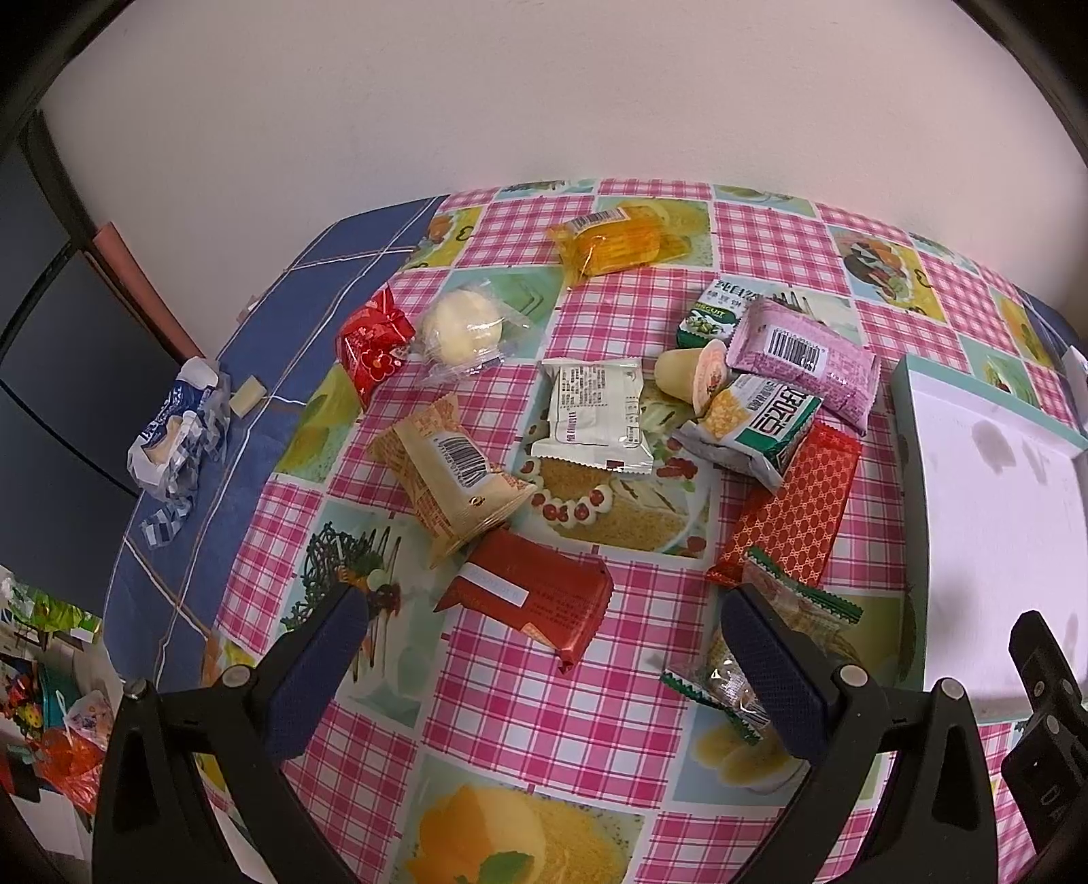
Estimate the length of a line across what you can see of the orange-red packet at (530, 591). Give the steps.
True span ~ 6.9 cm
Opposite edges: (467, 560), (599, 625)
Apparent span = sqrt((599 - 467)**2 + (625 - 560)**2) = 147 px
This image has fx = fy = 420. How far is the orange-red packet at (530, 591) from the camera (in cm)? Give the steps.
Depth = focal length * true span / apparent span = 420 * 6.9 / 147 = 19.7 cm
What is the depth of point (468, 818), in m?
0.151
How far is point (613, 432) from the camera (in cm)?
22.3
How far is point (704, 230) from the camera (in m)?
0.327
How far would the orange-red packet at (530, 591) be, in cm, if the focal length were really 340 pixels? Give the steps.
Depth = focal length * true span / apparent span = 340 * 6.9 / 147 = 16.0 cm
